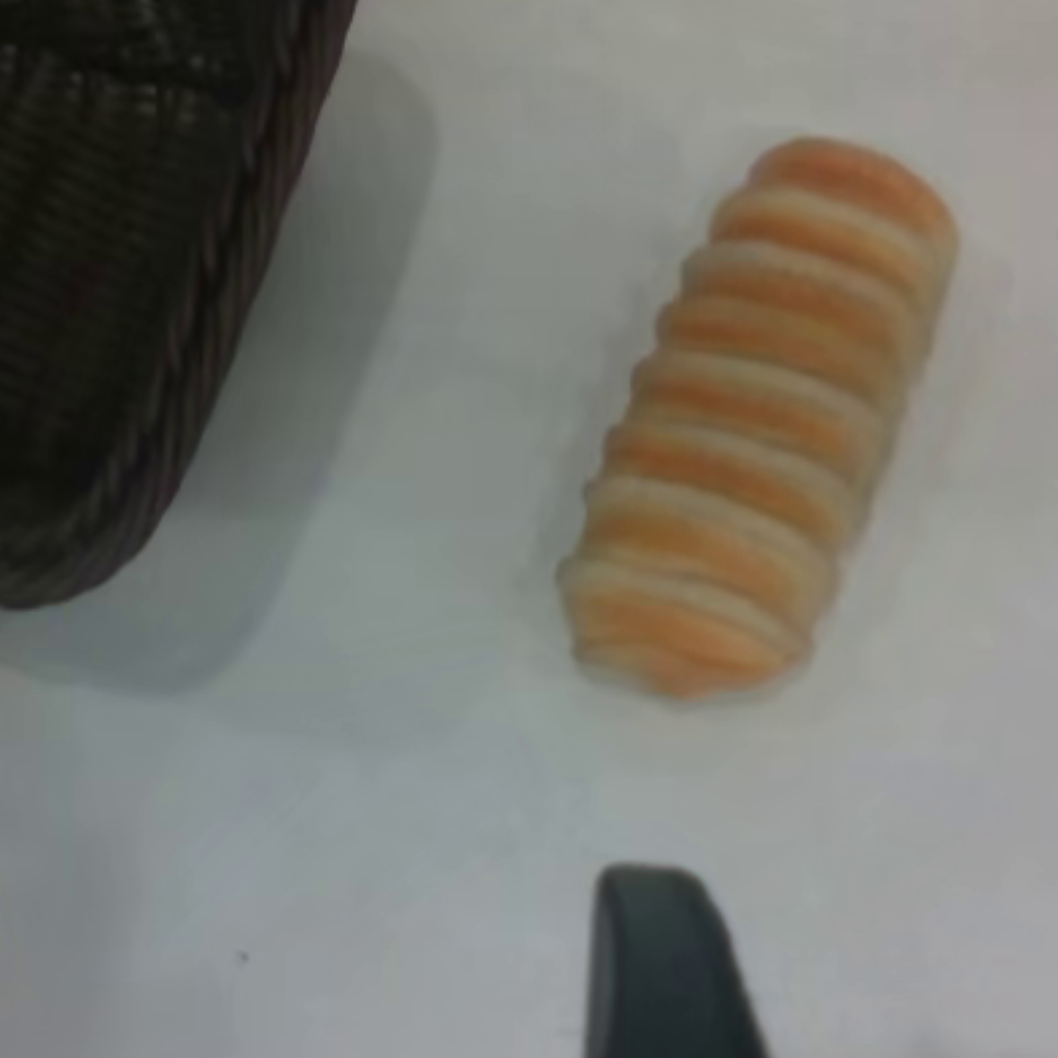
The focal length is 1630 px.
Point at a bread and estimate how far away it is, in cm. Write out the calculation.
Location: (749, 448)
Endpoints: (654, 689), (861, 149)
Size in pixels = sqrt((861 - 654)**2 + (689 - 149)**2) = 578 px
Real size ~ 14.0 cm
Depth = focal length * real size / size in pixels = 1630 * 14.0 / 578 = 39.5 cm
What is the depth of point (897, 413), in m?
0.393
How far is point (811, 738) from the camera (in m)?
0.399
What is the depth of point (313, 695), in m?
0.425
